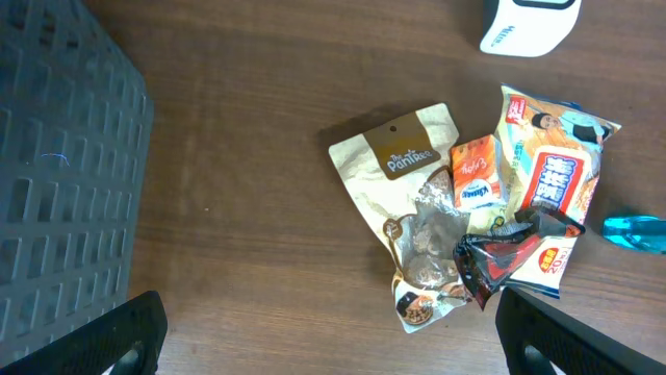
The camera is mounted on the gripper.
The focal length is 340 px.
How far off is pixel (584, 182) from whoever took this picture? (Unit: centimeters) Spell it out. thirty-four centimetres
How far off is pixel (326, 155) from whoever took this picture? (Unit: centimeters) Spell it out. forty centimetres
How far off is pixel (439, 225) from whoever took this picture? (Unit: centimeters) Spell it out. thirty-seven centimetres
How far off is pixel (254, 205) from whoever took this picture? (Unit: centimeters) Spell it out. thirty-nine centimetres
